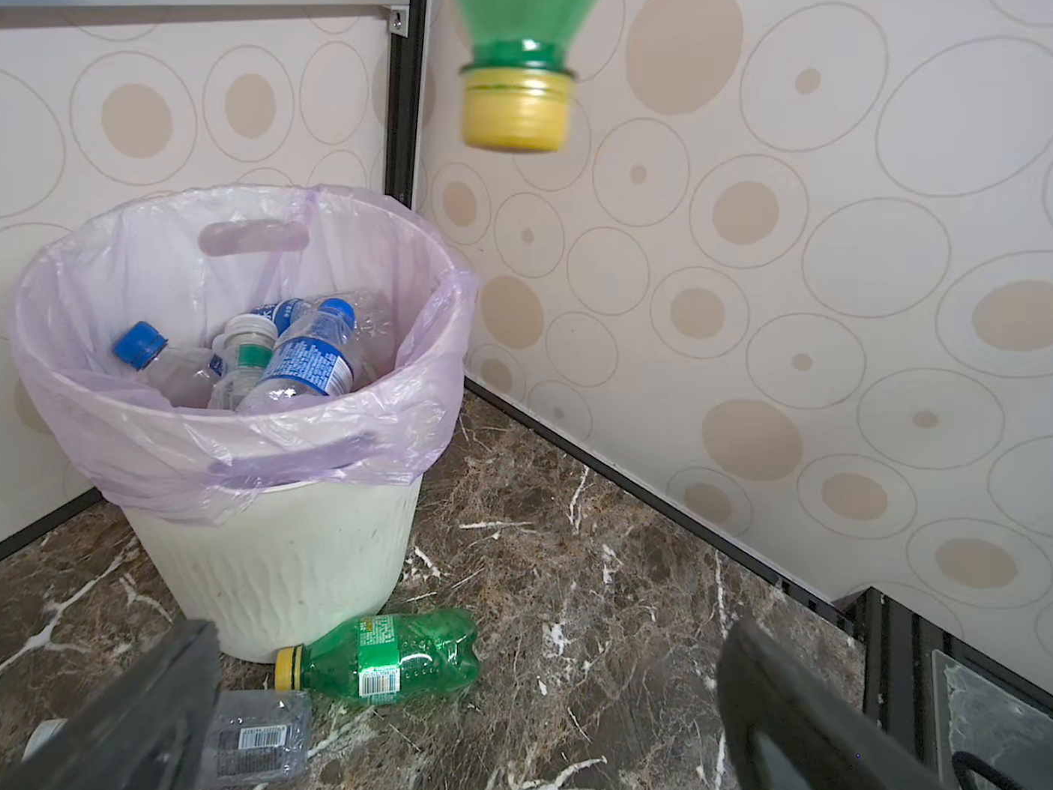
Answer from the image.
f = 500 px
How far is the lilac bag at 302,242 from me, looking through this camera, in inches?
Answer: 17.8 inches.
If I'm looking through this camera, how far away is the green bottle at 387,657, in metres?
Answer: 0.393 metres.
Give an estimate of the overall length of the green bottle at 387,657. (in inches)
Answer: 6.1 inches.
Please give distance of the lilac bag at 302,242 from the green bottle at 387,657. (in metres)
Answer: 0.333 metres.
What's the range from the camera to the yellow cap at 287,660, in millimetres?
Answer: 395 millimetres.
